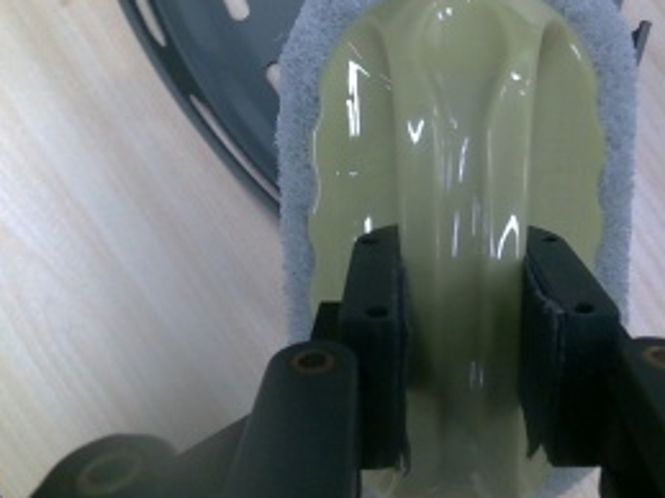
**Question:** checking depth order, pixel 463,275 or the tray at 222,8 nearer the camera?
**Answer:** Pixel 463,275 sits closer.

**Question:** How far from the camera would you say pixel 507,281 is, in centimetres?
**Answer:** 8.8 centimetres from the camera.

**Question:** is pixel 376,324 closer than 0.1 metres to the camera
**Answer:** yes

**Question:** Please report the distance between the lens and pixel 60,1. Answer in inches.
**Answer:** Its depth is about 9.3 inches.

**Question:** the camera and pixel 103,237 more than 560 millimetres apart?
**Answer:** no

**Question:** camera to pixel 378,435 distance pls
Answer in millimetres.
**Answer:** Roughly 80 millimetres.

